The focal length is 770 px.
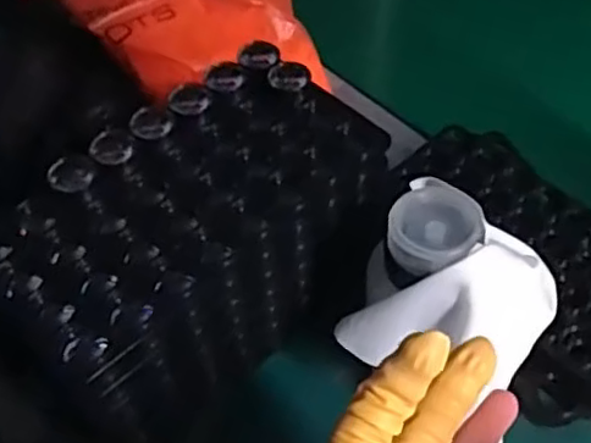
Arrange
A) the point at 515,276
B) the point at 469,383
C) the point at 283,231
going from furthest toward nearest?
the point at 283,231, the point at 515,276, the point at 469,383

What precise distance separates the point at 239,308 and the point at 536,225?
18.8 centimetres

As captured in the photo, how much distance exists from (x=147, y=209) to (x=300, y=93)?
103 mm

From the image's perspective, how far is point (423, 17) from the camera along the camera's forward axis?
42.06 inches

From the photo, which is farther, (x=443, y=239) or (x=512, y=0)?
(x=512, y=0)

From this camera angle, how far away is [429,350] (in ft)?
0.751

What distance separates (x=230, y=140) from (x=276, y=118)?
27 mm

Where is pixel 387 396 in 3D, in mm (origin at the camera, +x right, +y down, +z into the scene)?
(28, 54, 234)

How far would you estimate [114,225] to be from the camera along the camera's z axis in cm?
35.7

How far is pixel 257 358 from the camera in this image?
430mm

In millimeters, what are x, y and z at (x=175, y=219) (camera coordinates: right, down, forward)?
(-56, -1, 366)

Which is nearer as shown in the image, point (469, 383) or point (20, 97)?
point (469, 383)

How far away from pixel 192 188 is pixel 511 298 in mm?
160

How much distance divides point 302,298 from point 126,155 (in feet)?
0.412

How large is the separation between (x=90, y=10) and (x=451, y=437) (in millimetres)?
354

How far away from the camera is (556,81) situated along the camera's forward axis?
2.758ft

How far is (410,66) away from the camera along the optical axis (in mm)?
1097

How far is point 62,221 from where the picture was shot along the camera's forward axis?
1.208 feet

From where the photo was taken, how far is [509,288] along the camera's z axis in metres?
0.346

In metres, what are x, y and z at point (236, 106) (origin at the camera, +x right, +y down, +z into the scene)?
(-0.030, -0.059, 0.406)

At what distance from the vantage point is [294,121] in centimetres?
40.0

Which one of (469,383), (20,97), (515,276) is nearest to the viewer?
(469,383)

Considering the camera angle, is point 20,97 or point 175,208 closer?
point 175,208
